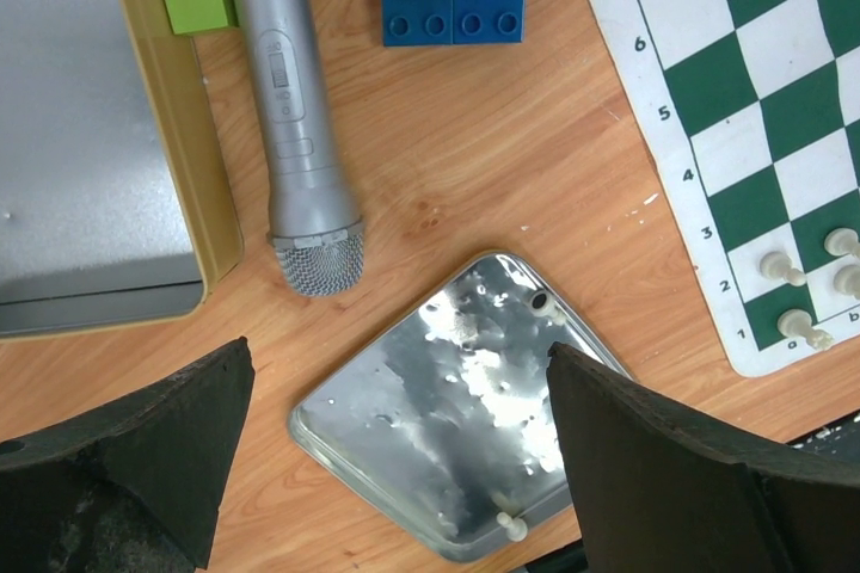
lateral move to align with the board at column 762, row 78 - Right: 18 centimetres
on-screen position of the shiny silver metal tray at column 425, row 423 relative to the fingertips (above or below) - Below
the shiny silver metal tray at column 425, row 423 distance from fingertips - 20 centimetres
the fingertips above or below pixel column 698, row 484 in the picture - Above
